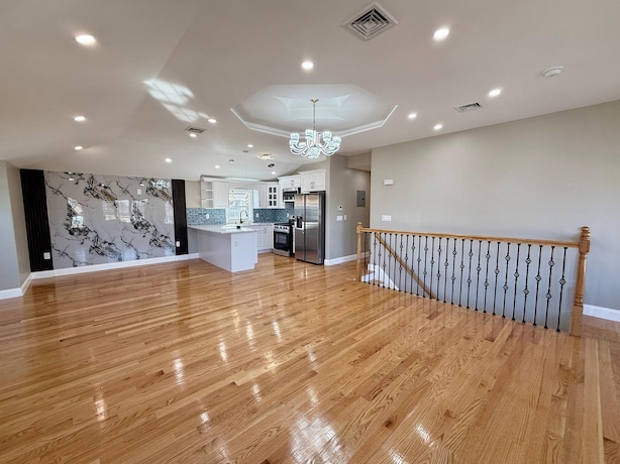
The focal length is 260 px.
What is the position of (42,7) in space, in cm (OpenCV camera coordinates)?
(-138, -116, 136)

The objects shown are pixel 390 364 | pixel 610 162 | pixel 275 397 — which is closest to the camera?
pixel 275 397

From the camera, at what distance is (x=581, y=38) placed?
1.99 meters

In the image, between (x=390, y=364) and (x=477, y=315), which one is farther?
(x=477, y=315)

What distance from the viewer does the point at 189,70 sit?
242 cm

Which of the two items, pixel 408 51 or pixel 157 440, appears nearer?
pixel 157 440

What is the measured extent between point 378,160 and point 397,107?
7.60ft

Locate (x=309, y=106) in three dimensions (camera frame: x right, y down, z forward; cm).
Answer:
(-1, -201, 412)

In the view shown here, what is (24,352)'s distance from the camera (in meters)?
2.66

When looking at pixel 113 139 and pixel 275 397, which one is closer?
pixel 275 397

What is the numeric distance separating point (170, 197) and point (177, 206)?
0.29m

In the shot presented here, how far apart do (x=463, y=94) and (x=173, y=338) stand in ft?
14.2

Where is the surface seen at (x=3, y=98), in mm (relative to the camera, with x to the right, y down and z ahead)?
(-2517, -1099, 2158)

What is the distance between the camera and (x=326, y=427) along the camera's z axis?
169 cm

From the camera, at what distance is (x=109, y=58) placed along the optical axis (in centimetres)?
196

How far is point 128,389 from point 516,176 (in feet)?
18.1

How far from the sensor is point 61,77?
2.08 metres

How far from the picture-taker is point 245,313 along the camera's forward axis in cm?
356

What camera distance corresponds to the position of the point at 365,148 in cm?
582

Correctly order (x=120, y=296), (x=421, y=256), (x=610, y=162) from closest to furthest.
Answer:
(x=610, y=162), (x=120, y=296), (x=421, y=256)

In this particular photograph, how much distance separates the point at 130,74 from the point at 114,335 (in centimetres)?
275

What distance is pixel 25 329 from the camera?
3181 millimetres

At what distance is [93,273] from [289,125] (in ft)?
17.9
